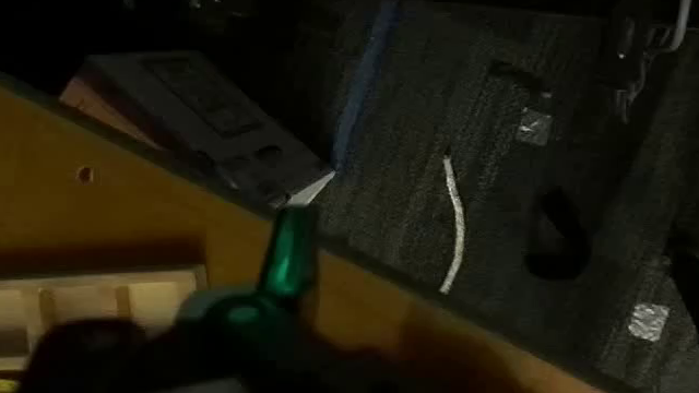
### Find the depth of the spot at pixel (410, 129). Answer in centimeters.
140.0 cm

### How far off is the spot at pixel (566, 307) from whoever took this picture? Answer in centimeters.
138.6 cm

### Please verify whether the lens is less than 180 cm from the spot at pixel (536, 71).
yes

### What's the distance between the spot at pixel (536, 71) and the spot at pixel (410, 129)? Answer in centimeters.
24.1 cm

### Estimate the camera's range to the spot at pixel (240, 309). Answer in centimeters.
11.7 cm

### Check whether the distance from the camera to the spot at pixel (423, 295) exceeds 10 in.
yes

